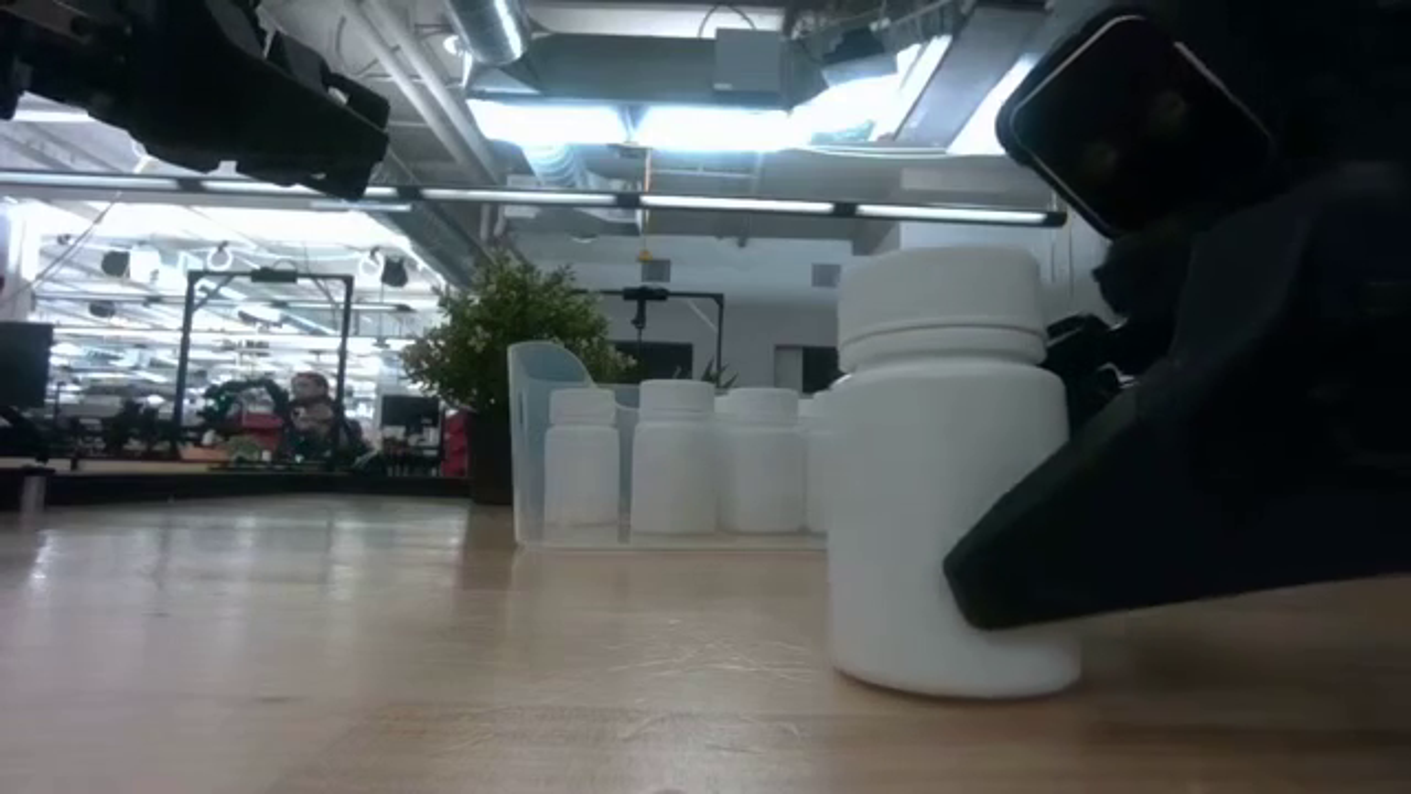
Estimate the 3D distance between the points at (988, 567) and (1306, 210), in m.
0.068
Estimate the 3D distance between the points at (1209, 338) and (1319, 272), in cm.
1.6
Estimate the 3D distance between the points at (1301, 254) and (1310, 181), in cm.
3.9
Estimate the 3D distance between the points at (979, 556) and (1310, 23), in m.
0.108
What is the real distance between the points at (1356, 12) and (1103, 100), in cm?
4.0
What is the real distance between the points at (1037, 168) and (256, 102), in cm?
26.6
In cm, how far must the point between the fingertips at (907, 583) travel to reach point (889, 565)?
1.7
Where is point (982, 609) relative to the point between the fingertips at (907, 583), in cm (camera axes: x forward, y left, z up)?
-1.9, -0.6, 0.1
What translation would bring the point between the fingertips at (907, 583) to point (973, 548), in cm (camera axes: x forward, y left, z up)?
-1.8, -0.5, 1.0
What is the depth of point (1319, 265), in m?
0.102
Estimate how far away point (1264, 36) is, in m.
0.128
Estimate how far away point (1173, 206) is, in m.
0.157
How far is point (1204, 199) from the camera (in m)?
0.151
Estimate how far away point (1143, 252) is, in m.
0.171
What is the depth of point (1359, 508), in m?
0.103
